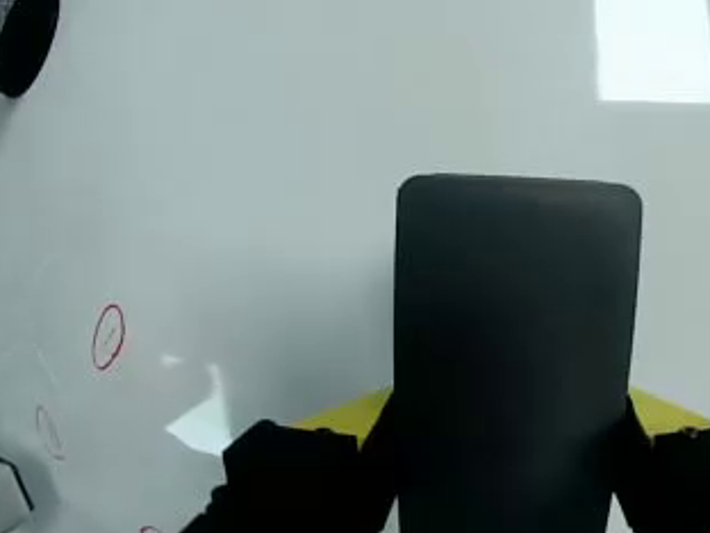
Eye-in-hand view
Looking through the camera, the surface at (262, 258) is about 207 millimetres away.
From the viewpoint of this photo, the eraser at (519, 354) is 96 millimetres away.
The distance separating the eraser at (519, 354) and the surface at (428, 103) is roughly 116 millimetres.
